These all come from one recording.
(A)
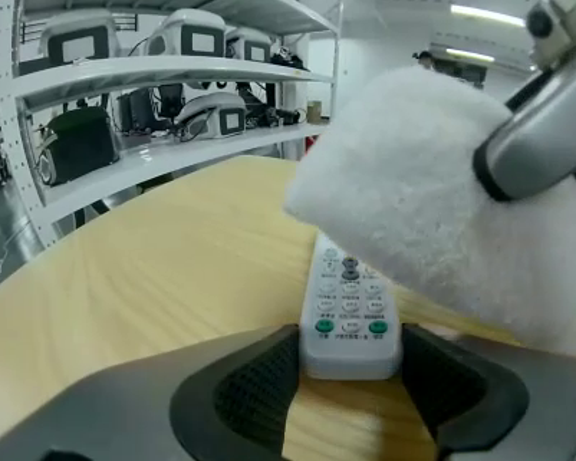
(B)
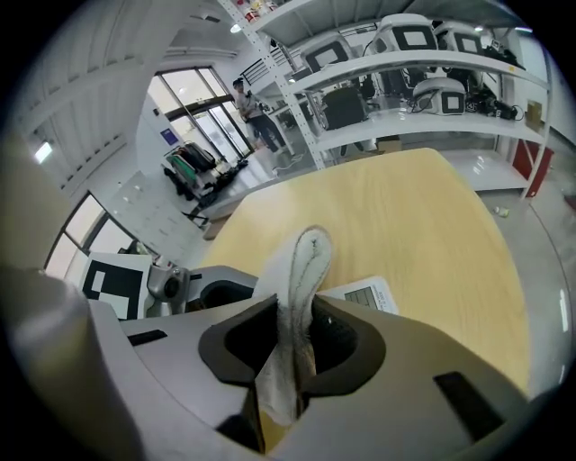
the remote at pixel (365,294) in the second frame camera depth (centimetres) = 10.6
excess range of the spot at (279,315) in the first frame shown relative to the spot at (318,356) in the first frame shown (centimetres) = 4.5
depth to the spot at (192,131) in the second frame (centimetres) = 297.0
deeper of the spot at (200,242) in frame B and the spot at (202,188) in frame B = spot at (202,188) in frame B
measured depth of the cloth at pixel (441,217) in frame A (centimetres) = 5.6
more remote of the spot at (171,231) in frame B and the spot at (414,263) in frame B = spot at (171,231) in frame B
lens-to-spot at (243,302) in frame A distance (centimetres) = 14.2
